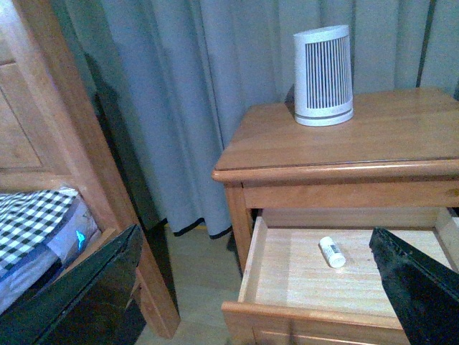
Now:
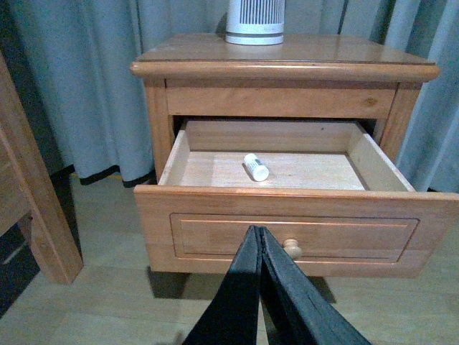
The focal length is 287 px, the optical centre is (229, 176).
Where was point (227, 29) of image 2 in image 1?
[296, 111]
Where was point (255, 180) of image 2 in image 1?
[332, 266]
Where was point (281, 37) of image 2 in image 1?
[351, 112]
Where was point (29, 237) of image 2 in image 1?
[139, 302]
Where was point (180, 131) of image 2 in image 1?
[257, 218]
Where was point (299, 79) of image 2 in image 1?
[370, 176]
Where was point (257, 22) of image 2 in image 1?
[324, 105]
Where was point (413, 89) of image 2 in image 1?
out of view
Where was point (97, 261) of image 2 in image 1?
[191, 317]
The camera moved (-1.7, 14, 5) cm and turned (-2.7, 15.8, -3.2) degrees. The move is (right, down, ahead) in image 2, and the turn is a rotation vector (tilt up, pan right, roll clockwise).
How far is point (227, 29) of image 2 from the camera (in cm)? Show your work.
Same point in image 1: (296, 111)
Lens distortion: small
Without the rotation = (296, 111) rotated by (2.7, -15.8, 3.2) degrees = (220, 100)
Disparity in y = 100 − 29 = 71 px
Pixels from centre = 100 − 176 = -76 px
Depth = (focal length × move down − pixels from centre × move ahead) / disparity = (287 × 14 − (-76) × 5) / 71 = (4018 − (-380)) / 71 = 4398 / 71 = 61.9 cm
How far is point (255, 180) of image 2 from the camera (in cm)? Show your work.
Same point in image 1: (332, 266)
Lens distortion: small
Without the rotation = (332, 266) rotated by (2.7, -15.8, 3.2) degrees = (244, 250)
Disparity in y = 250 − 180 = 70 px
Pixels from centre = 250 − 176 = 74 px
Depth = (focal length × move down − pixels from centre × move ahead) / disparity = (287 × 14 − 74 × 5) / 70 = (4018 − 370) / 70 = 3648 / 70 = 52.1 cm
